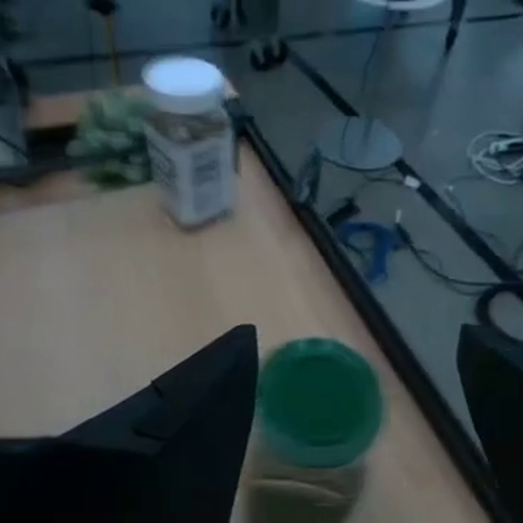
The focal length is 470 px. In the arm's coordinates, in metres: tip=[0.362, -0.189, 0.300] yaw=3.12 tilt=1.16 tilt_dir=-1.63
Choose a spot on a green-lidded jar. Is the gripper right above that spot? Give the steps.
Green-lidded jar: pixel (320, 401)
Where the gripper would land: (332, 432)
Gap right in the picture ≈ -0.003 m
Gap up in the picture ≈ 0.009 m
Picture right, in the arm's axes = (cos(yaw), sin(yaw)) = (cos(3.12), sin(3.12)) = (-1.000, 0.022)
Picture up, in the arm's axes = (-sin(yaw), cos(yaw)) = (-0.022, -1.000)
Move = gap right × picture right + gap up × picture up = -0.003 × (-1.000, 0.022) + 0.009 × (-0.022, -1.000) = (0.003, -0.009) m
New position = tip + move = (0.362, -0.189) + (0.003, -0.009) = (0.365, -0.198) m
Length of the move = √(0.003² + (-0.009)²) = 0.009 m
Lined up (within 0.02 m)? 0.009 < 0.02, so yes
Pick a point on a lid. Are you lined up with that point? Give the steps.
Lid: pixel (185, 82)
Where the gripper would land: (332, 432)
Gap right in the picture ≈ -0.081 m
Gap up in the picture ≈ 0.198 m
Picture right, in the arm's axes = (cos(yaw), sin(yaw)) = (cos(3.12), sin(3.12)) = (-1.000, 0.022)
Picture up, in the arm's axes = (-sin(yaw), cos(yaw)) = (-0.022, -1.000)
Move = gap right × picture right + gap up × picture up = -0.081 × (-1.000, 0.022) + 0.198 × (-0.022, -1.000) = (0.077, -0.200) m
New position = tip + move = (0.362, -0.189) + (0.077, -0.200) = (0.439, -0.389) m
Length of the move = √(0.077² + (-0.200)²) = 0.214 m
Lined up (within 0.02 m)? 0.214 ≥ 0.02, so no
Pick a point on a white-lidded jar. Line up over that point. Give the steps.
White-lidded jar: pixel (188, 124)
Where the gripper would land: (332, 432)
Gap right in the picture ≈ -0.079 m
Gap up in the picture ≈ 0.187 m
Picture right, in the arm's axes = (cos(yaw), sin(yaw)) = (cos(3.12), sin(3.12)) = (-1.000, 0.022)
Picture up, in the arm's axes = (-sin(yaw), cos(yaw)) = (-0.022, -1.000)
Move = gap right × picture right + gap up × picture up = -0.079 × (-1.000, 0.022) + 0.187 × (-0.022, -1.000) = (0.075, -0.189) m
New position = tip + move = (0.362, -0.189) + (0.075, -0.189) = (0.437, -0.378) m
Length of the move = √(0.075² + (-0.189)²) = 0.203 m
Already lined up (within 0.02 m)? 0.203 ≥ 0.02, so no
